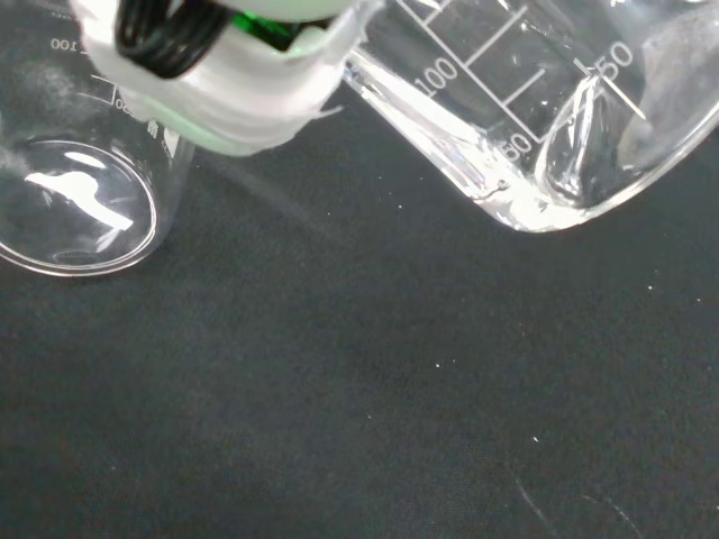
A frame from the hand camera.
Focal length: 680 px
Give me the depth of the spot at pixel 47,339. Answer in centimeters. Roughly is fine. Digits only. 19
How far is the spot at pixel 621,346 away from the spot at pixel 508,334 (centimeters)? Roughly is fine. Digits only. 6
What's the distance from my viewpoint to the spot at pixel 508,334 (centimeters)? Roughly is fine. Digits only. 26
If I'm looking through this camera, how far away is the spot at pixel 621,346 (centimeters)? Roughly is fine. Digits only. 28
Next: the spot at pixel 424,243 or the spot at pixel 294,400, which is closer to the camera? spot at pixel 294,400
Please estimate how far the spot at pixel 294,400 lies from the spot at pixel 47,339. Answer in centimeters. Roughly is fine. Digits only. 7
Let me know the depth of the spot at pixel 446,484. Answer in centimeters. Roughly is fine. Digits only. 21
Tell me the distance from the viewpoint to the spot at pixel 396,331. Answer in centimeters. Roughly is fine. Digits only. 24
